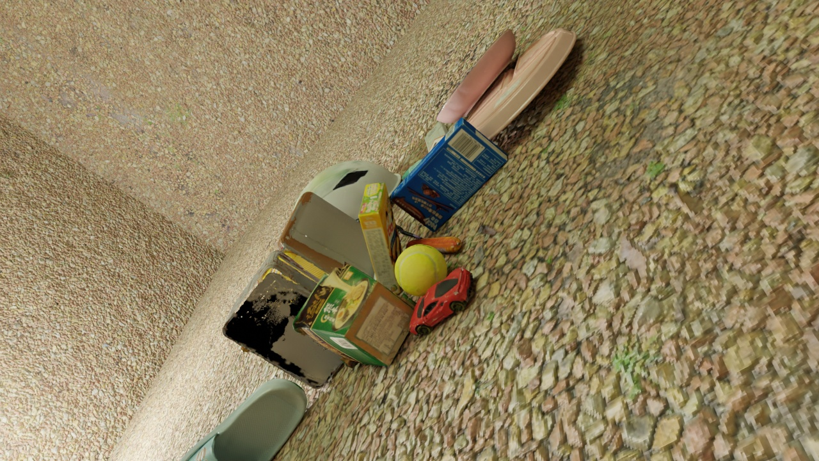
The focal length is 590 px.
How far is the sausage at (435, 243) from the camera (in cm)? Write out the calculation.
Opposite edges: (406, 245), (462, 245)
Physical span ≈ 7.9 cm
Span in pixels = 462 - 406 = 56 px
Distance = focal length * physical span / span in pixels = 590 * 7.9 / 56 = 83.2 cm
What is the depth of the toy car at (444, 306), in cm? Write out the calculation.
Opposite edges: (409, 326), (472, 279)
Physical span ≈ 9.2 cm
Span in pixels = sqrt((472 - 409)^2 + (326 - 279)^2) = 79 px
Distance = focal length * physical span / span in pixels = 590 * 9.2 / 79 = 68.7 cm
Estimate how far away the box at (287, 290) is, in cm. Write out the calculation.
Opposite edges: (357, 222), (270, 364)
Physical span ≈ 25.1 cm
Span in pixels = sqrt((357 - 270)^2 + (364 - 222)^2) = 167 px
Distance = focal length * physical span / span in pixels = 590 * 25.1 / 167 = 88.7 cm
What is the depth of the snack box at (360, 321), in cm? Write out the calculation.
Opposite edges: (313, 290), (402, 344)
Physical span ≈ 13.4 cm
Span in pixels = sqrt((402 - 313)^2 + (344 - 290)^2) = 104 px
Distance = focal length * physical span / span in pixels = 590 * 13.4 / 104 = 76.0 cm
